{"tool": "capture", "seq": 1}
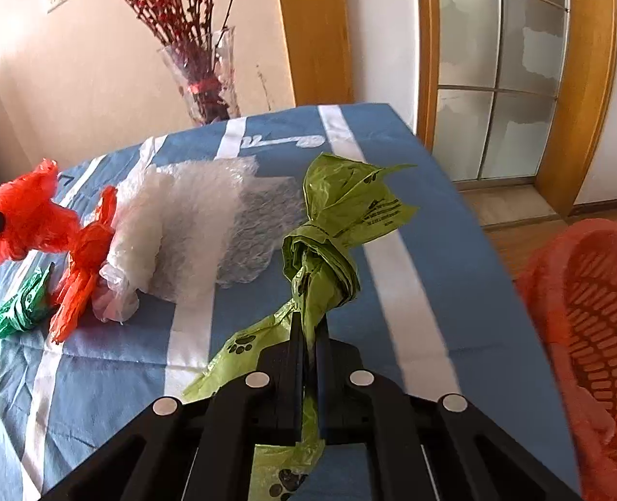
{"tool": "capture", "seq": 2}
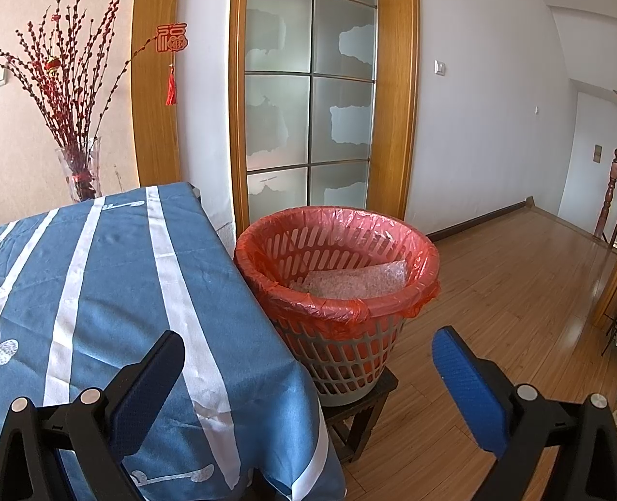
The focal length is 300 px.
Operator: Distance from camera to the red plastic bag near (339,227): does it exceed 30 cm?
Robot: Yes
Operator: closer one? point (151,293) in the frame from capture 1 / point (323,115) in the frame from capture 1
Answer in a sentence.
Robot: Weighing point (151,293) in the frame from capture 1 against point (323,115) in the frame from capture 1 for camera distance, the nearer is point (151,293) in the frame from capture 1.
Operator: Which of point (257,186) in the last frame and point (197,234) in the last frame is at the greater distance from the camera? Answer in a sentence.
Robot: In terms of distance to the camera, between point (257,186) in the last frame and point (197,234) in the last frame the larger belongs to point (257,186) in the last frame.
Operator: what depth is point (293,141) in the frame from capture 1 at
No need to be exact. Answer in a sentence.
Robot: Point (293,141) in the frame from capture 1 lies at roughly 33 cm from the camera.
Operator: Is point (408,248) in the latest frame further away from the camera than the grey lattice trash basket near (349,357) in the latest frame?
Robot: Yes
